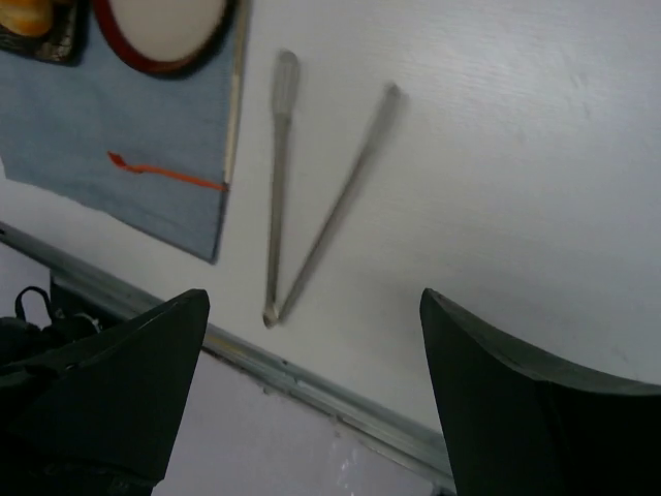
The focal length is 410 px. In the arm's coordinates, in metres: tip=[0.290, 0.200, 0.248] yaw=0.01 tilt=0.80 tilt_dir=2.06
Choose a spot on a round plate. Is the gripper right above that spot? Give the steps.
Round plate: at (159, 36)
Spot straight below the gripper: (438, 227)
Offset right in the image ~ -0.300 m
Offset up in the image ~ 0.188 m
Image right, in the arm's axes = (cos(yaw), sin(yaw)) = (cos(0.01), sin(0.01)) = (1.000, 0.010)
Image up, in the arm's axes = (-sin(yaw), cos(yaw)) = (-0.010, 1.000)
Move = offset right * image right + offset up * image up = -0.300 * (1.000, 0.010) + 0.188 * (-0.010, 1.000) = (-0.302, 0.185) m
Goal = tip + move = (0.290, 0.200) + (-0.302, 0.185) = (-0.012, 0.385) m
Distance to move = sqrt((-0.302)**2 + 0.185**2) = 0.354 m
Lined up (within 0.02 m)? 0.354 >= 0.02, so no
